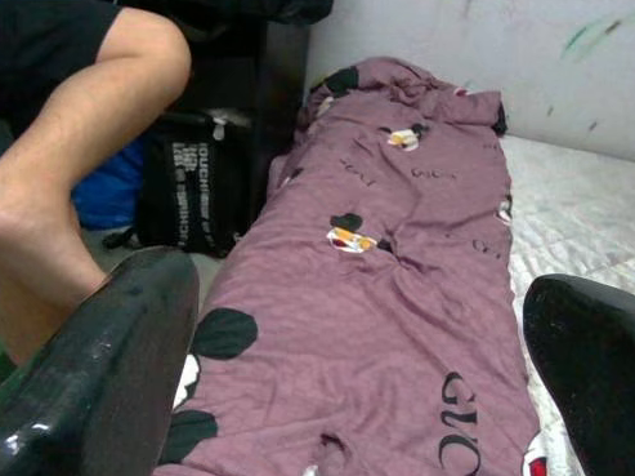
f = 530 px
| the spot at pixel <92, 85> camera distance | 0.73 meters. |
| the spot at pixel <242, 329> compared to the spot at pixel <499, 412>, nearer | The spot at pixel <499, 412>. |
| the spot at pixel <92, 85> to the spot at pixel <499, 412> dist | 0.67 meters. |
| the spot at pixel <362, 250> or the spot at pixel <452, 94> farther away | The spot at pixel <452, 94>. |
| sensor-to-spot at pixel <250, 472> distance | 0.46 meters. |
